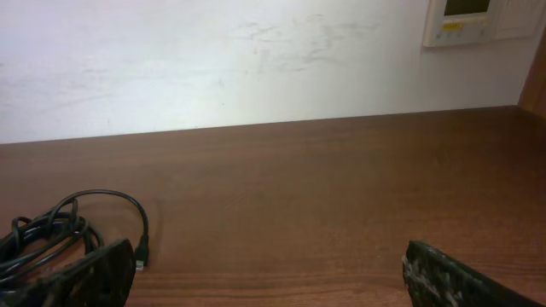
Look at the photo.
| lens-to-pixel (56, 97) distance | 59.3 cm |
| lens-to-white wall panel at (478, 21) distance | 52.9 cm |
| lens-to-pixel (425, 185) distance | 39.4 cm |
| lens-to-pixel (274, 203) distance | 38.4 cm |
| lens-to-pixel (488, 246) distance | 29.5 cm |
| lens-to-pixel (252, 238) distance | 33.1 cm |
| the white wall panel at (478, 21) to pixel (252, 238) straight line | 58.7 cm |
